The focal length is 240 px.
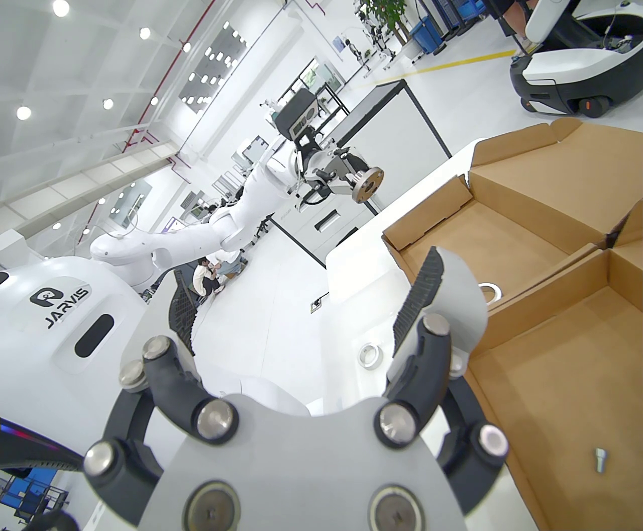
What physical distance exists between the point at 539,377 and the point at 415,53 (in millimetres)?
5354

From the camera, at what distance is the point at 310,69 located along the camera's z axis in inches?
209.00

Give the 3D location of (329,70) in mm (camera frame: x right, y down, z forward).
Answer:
(509, -4171, 5299)

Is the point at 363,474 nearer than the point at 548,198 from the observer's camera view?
Yes

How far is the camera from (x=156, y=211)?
5.754 m

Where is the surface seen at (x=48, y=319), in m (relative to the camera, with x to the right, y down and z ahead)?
(-0.323, 0.080, 0.289)

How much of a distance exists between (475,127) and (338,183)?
221.8 centimetres

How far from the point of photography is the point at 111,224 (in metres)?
5.637

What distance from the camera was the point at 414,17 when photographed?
3.410m

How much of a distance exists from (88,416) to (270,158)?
50.6cm

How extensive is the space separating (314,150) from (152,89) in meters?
6.764

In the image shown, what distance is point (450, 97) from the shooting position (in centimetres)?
251.2

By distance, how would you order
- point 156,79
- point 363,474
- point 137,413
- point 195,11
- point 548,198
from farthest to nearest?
point 156,79 → point 195,11 → point 548,198 → point 137,413 → point 363,474

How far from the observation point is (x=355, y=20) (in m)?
4.708

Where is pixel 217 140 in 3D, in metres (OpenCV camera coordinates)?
(-2.214, -2.833, 5.930)

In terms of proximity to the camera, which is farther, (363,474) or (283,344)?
(283,344)

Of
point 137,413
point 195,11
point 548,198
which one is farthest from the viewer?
point 195,11

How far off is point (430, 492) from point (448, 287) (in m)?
0.059

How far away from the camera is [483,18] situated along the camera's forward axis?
10.585 feet

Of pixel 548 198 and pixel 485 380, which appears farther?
pixel 548 198

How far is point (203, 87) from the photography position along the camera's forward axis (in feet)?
17.904

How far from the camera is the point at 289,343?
2123mm

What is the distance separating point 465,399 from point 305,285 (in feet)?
8.078
